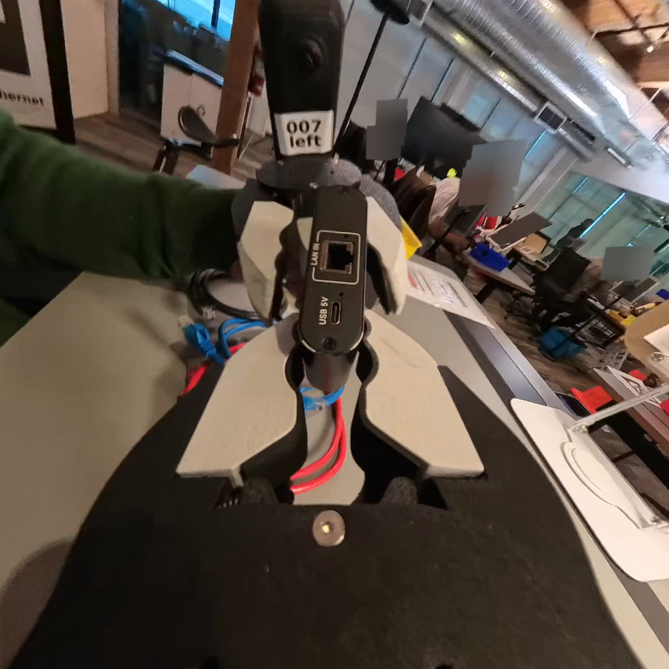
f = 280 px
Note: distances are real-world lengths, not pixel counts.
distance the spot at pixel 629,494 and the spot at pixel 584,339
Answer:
204 inches
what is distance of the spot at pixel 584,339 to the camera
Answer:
169 inches
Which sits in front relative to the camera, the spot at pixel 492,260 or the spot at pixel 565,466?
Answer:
the spot at pixel 565,466
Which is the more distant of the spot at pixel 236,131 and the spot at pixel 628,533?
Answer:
the spot at pixel 236,131
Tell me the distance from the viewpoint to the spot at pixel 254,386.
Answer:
3 inches
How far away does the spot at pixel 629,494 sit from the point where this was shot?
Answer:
16 inches
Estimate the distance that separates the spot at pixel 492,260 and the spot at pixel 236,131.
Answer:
98 inches
